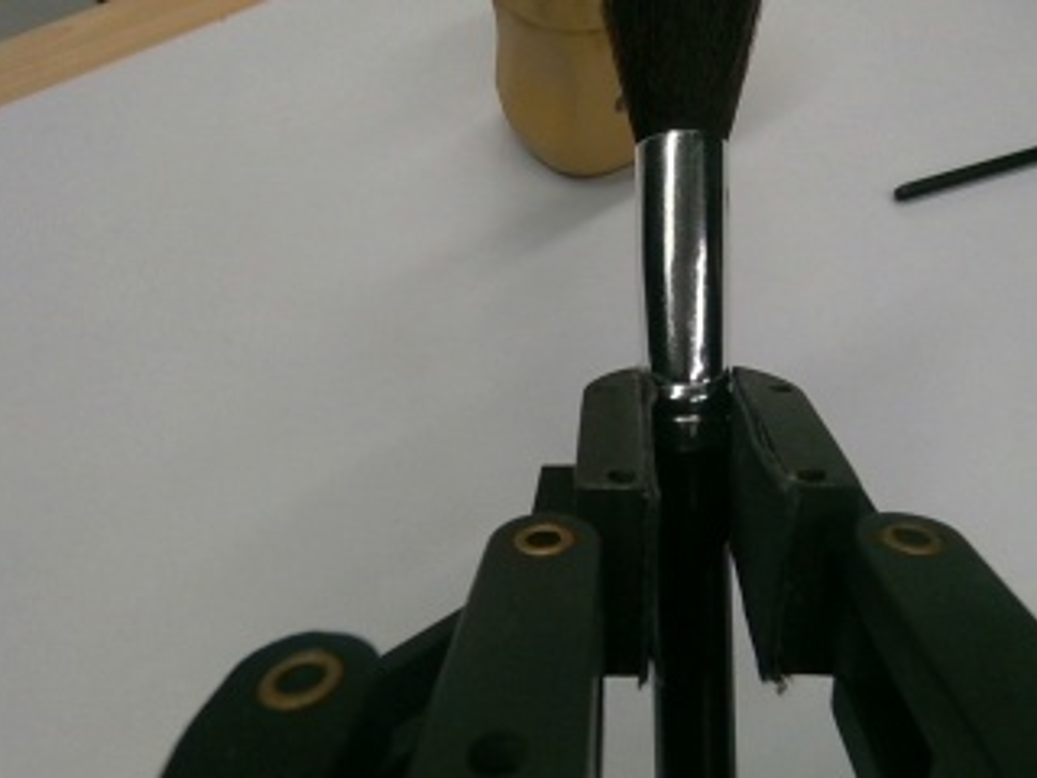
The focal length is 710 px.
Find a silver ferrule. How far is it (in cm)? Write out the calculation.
Position in the image: (678, 157)
Endpoints: (680, 131), (680, 445)
Size in the image = 445 - 131 = 314 px
Physical size ≈ 3.9 cm
Depth = focal length * physical size / size in the image = 710 * 3.9 / 314 = 8.8 cm
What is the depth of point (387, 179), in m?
0.274
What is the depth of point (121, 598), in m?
0.201
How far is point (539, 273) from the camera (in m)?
0.245
